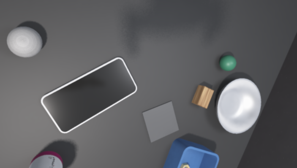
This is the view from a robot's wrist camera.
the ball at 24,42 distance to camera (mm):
286
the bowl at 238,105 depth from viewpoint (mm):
481
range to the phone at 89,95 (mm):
357
